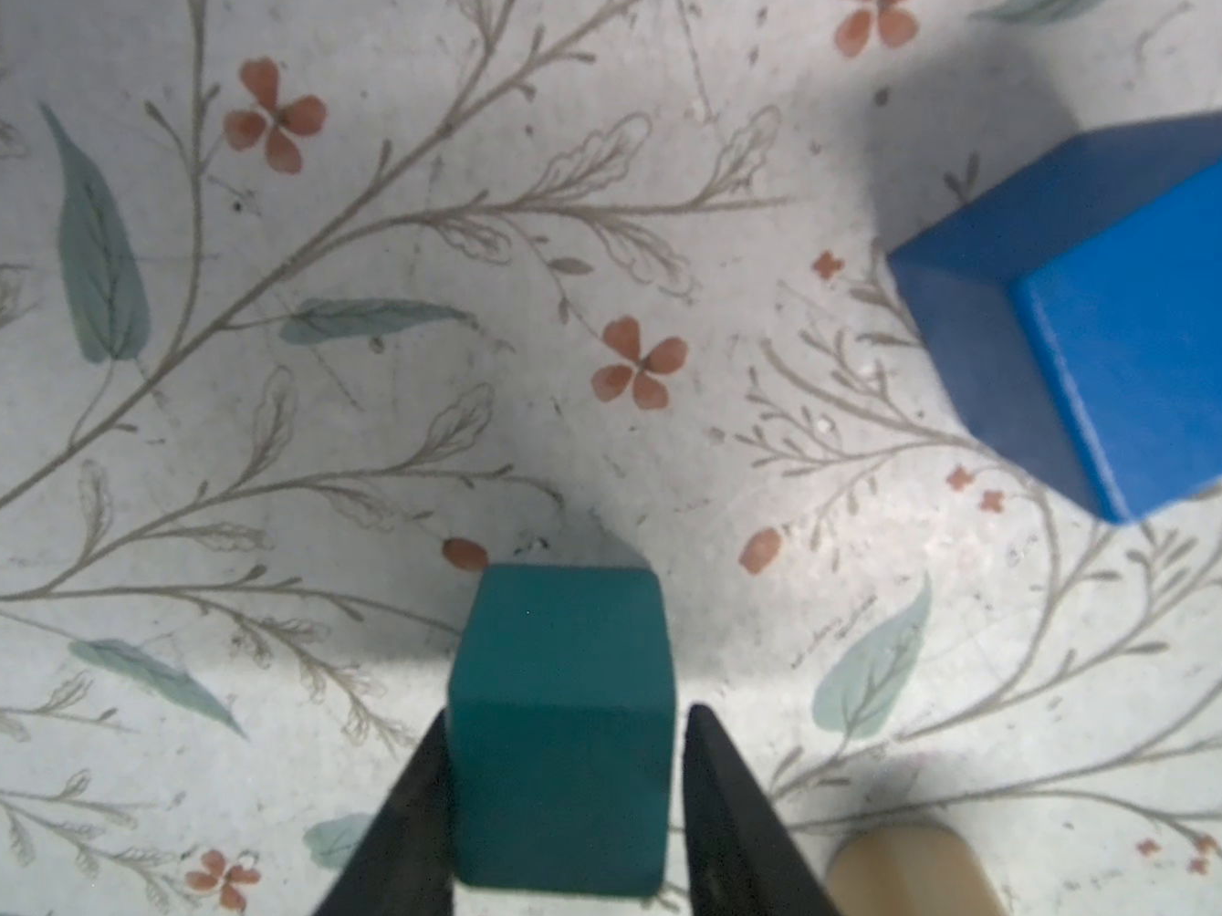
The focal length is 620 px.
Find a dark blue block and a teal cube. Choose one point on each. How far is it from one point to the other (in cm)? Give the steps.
Dark blue block: pixel (1146, 306), depth ≈ 6.1 cm
Teal cube: pixel (562, 678), depth ≈ 8.1 cm
Offset across the image ≈ 7.2 cm
Depth offset = 8.1 - 6.1 = 2.0 cm
Distance = sqrt(offset across the image^2 + depth offset^2) = sqrt(7.2^2 + 2.0^2) = 7.5 cm
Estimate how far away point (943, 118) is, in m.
0.08
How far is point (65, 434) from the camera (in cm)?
10.3
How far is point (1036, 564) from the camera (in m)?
0.10
